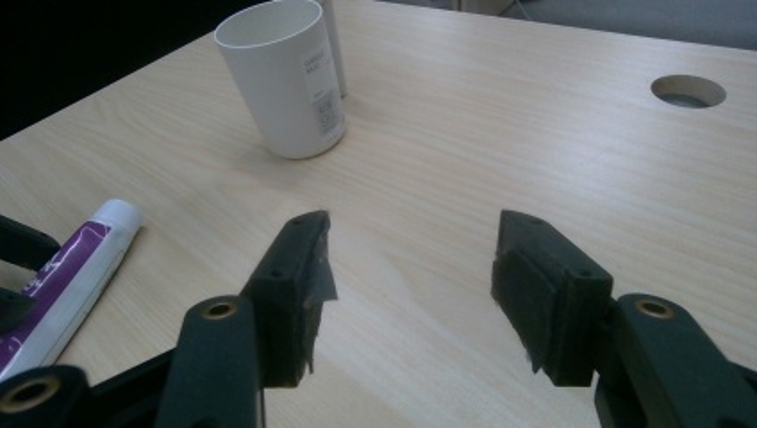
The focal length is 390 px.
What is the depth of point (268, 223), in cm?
27.0
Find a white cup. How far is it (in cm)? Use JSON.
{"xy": [300, 98], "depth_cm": 27.1}
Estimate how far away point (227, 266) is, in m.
0.250
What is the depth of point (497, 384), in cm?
18.0
